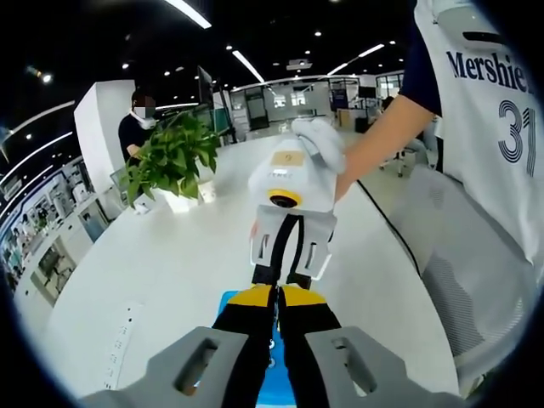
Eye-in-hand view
Operator: In this picture, how far from the camera is the spot at pixel (356,235)? [meters] Round it.
Robot: 0.37 meters
Operator: So how far away from us is the spot at pixel (269,229) in this picture? [meters] Round it.
Robot: 0.19 meters
Operator: From where the camera sits, does the spot at pixel (364,283) lie nearer than the spot at pixel (184,151)? Reply YES or NO.
Robot: YES
Operator: Distance to the spot at pixel (357,130) exceeds distance to the spot at pixel (170,265) by how much? [meters] Round it.
Robot: 3.90 meters
